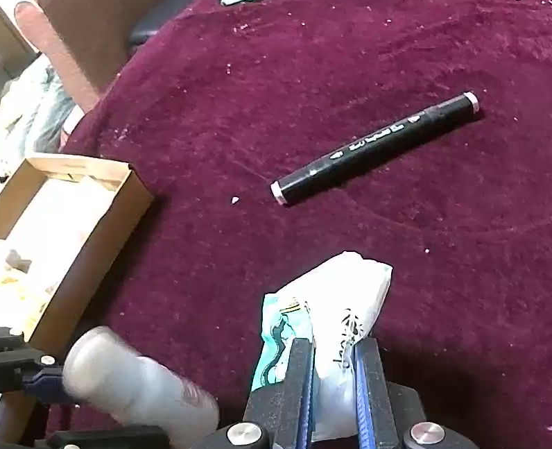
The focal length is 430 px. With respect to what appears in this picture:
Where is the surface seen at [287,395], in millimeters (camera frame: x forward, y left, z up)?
(89, -2, -37)

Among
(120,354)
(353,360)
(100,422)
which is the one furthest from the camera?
(100,422)

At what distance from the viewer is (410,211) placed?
0.237 metres

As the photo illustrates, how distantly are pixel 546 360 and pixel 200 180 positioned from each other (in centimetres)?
26.6

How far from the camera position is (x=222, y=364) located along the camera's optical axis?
22.7cm

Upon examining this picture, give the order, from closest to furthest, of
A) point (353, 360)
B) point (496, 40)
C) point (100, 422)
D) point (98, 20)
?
point (353, 360), point (100, 422), point (496, 40), point (98, 20)

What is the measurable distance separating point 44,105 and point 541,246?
1888mm

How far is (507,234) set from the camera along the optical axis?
0.202 meters

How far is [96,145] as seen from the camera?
0.437m

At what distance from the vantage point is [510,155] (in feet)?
0.751

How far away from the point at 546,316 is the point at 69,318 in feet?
0.986

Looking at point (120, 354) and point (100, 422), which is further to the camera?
point (100, 422)

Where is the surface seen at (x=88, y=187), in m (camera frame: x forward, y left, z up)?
(0.381, 0.180, 0.037)

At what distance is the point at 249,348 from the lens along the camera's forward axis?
226mm

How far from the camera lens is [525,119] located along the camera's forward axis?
240mm

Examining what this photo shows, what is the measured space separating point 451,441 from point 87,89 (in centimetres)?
156.5

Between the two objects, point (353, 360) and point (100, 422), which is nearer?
point (353, 360)

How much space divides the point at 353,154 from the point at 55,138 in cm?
170.9

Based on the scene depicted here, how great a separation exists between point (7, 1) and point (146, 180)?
3.337 m

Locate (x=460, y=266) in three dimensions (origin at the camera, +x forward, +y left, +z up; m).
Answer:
(0.204, -0.094, -0.021)

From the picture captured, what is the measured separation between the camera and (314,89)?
34.1 centimetres

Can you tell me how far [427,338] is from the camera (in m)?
0.190

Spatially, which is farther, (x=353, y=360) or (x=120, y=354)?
(x=120, y=354)
